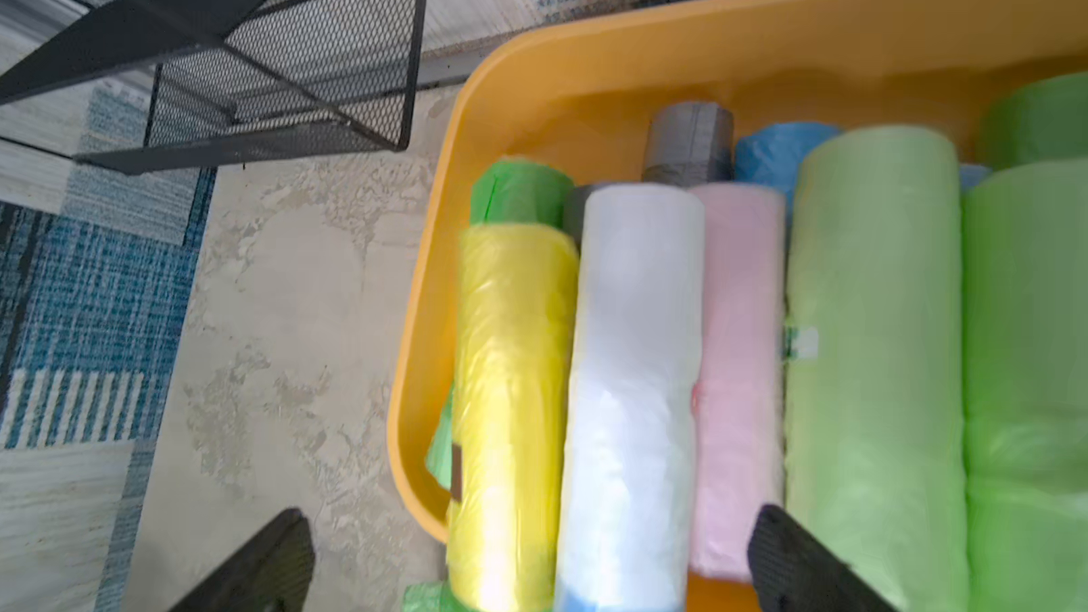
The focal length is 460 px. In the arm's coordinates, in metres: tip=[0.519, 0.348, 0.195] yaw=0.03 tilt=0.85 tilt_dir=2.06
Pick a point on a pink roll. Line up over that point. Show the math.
Pink roll: at (740, 379)
Going straight down, the gripper lands at: (605, 506)
Gap right in the image ≈ 0.040 m
Gap up in the image ≈ 0.037 m
Image right, in the arm's axes = (cos(yaw), sin(yaw)) = (cos(0.03), sin(0.03)) = (1.000, 0.030)
Image up, in the arm's axes = (-sin(yaw), cos(yaw)) = (-0.030, 1.000)
Move = gap right × image right + gap up × image up = 0.040 × (1.000, 0.030) + 0.037 × (-0.030, 1.000) = (0.039, 0.038) m
Goal = tip + move = (0.519, 0.348) + (0.039, 0.038) = (0.558, 0.386) m
Distance to move = √(0.039² + 0.038²) = 0.054 m
Lined up before moving (within 0.02 m)? 0.054 ≥ 0.02, so no
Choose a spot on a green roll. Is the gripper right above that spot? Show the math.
Green roll: at (871, 404)
Going straight down, the gripper lands at: (605, 506)
Gap right in the image ≈ 0.076 m
Gap up in the image ≈ 0.029 m
Image right, in the arm's axes = (cos(yaw), sin(yaw)) = (cos(0.03), sin(0.03)) = (1.000, 0.030)
Image up, in the arm's axes = (-sin(yaw), cos(yaw)) = (-0.030, 1.000)
Move = gap right × image right + gap up × image up = 0.076 × (1.000, 0.030) + 0.029 × (-0.030, 1.000) = (0.075, 0.031) m
Goal = tip + move = (0.519, 0.348) + (0.075, 0.031) = (0.594, 0.379) m
Distance to move = √(0.075² + 0.031²) = 0.081 m
Lined up (within 0.02 m)? 0.081 ≥ 0.02, so no
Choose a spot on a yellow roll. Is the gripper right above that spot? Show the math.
Yellow roll: at (519, 260)
Going straight down, the gripper lands at: (605, 506)
Gap right in the image ≈ -0.029 m
Gap up in the image ≈ 0.077 m
Image right, in the arm's axes = (cos(yaw), sin(yaw)) = (cos(0.03), sin(0.03)) = (1.000, 0.030)
Image up, in the arm's axes = (-sin(yaw), cos(yaw)) = (-0.030, 1.000)
Move = gap right × image right + gap up × image up = -0.029 × (1.000, 0.030) + 0.077 × (-0.030, 1.000) = (-0.031, 0.076) m
Goal = tip + move = (0.519, 0.348) + (-0.031, 0.076) = (0.488, 0.424) m
Distance to move = √((-0.031)² + 0.076²) = 0.082 m
Lined up (within 0.02 m)? 0.082 ≥ 0.02, so no
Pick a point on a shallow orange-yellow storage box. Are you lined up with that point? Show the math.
Shallow orange-yellow storage box: at (907, 43)
Going straight down, the gripper lands at: (605, 506)
Gap right in the image ≈ 0.117 m
Gap up in the image ≈ 0.167 m
Image right, in the arm's axes = (cos(yaw), sin(yaw)) = (cos(0.03), sin(0.03)) = (1.000, 0.030)
Image up, in the arm's axes = (-sin(yaw), cos(yaw)) = (-0.030, 1.000)
Move = gap right × image right + gap up × image up = 0.117 × (1.000, 0.030) + 0.167 × (-0.030, 1.000) = (0.112, 0.171) m
Goal = tip + move = (0.519, 0.348) + (0.112, 0.171) = (0.631, 0.519) m
Distance to move = √(0.112² + 0.171²) = 0.204 m
Lined up (within 0.02 m)? 0.204 ≥ 0.02, so no
